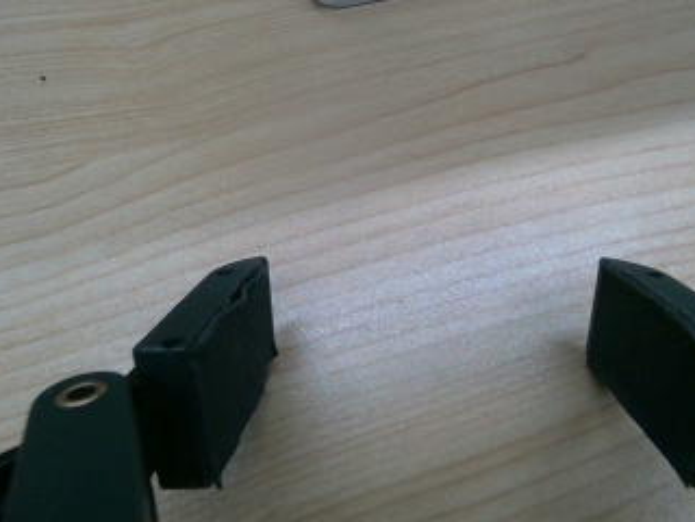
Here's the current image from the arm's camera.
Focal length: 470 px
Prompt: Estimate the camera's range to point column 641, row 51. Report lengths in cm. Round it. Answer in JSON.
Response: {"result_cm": 15}

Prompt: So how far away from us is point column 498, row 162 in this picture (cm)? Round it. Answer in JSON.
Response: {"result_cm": 13}

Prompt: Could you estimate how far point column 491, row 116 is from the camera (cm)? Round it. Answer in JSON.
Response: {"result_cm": 14}

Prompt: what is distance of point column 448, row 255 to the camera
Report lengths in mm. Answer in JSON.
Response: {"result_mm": 117}

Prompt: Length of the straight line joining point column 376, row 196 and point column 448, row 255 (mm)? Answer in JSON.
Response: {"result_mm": 26}

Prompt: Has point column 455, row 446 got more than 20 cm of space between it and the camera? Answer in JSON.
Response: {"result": false}

